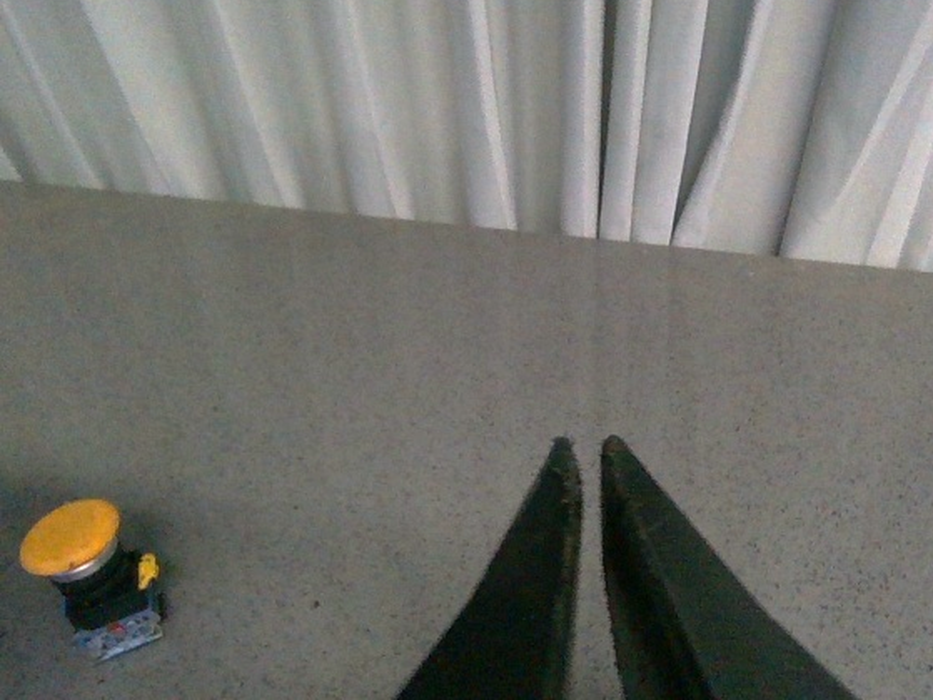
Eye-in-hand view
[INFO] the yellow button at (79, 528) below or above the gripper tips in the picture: Below.
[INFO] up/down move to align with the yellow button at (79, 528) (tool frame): Down: 16.2 cm.
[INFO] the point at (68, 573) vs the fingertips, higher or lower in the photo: Lower.
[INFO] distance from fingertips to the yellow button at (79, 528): 29.4 cm.
